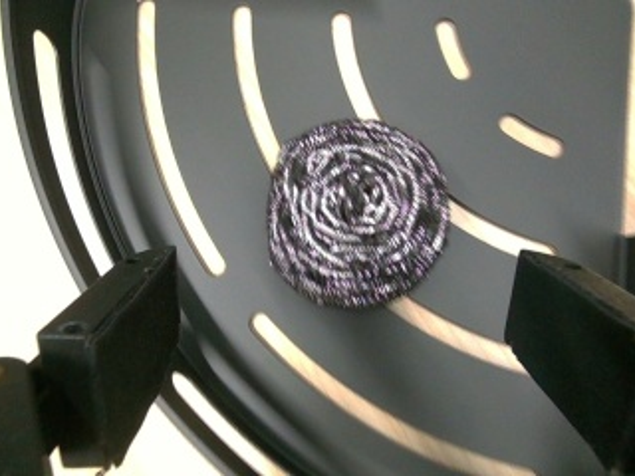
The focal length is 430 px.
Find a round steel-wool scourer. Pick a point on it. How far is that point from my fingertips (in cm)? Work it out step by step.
Where the fingertips would meet: at (334, 271), depth ≈ 11.2 cm
Round steel-wool scourer: at (358, 213), depth ≈ 12.4 cm
Ahead = object depth − fingertip depth = 12.4 − 11.2 = 1.2 cm
Right of the fingertips ≈ 0.8 cm
Down from the fingertips ≈ -1.6 cm
Total distance = √(ahead² + right² + down²) = √(1.2² + 0.8² + (-1.6)²) = 2.2 cm
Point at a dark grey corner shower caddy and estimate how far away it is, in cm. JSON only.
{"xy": [544, 48], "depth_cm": 16.2}
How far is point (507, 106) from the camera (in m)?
0.162
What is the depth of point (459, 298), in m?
0.157
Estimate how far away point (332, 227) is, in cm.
12.5
